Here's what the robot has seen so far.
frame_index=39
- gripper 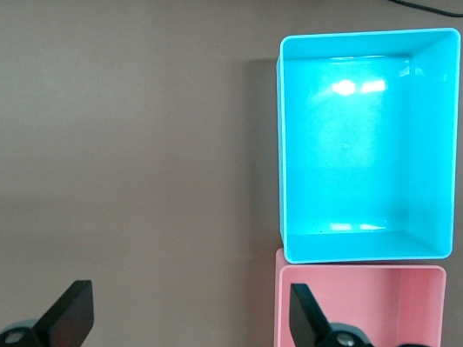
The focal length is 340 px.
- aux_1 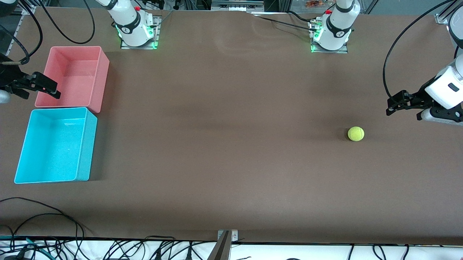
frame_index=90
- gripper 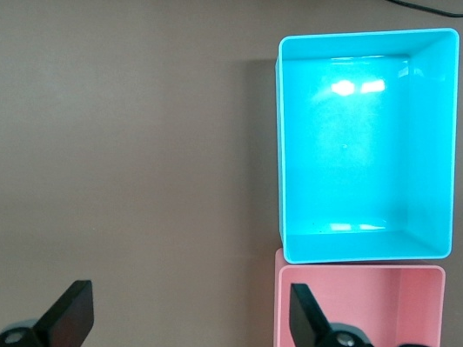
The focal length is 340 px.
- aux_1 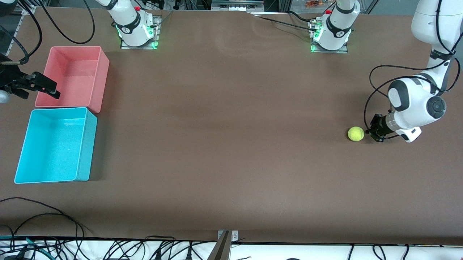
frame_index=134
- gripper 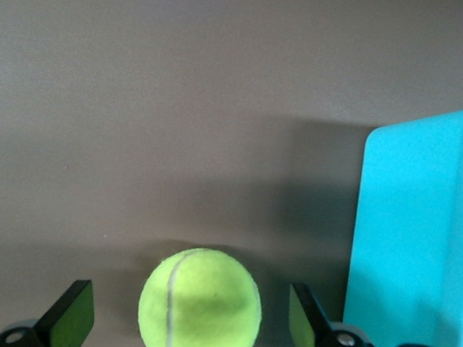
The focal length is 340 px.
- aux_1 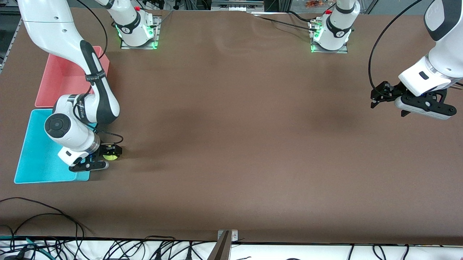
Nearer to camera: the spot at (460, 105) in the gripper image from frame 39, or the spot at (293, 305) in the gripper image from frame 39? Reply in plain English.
The nearer one is the spot at (293, 305) in the gripper image from frame 39.
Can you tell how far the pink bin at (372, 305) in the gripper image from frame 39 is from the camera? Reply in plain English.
60.6 centimetres, roughly.
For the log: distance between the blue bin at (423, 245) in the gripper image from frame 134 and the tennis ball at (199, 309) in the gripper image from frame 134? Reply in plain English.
Around 11.0 centimetres, point to point.
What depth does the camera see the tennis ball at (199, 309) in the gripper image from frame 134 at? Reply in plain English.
Maybe 16.6 centimetres.
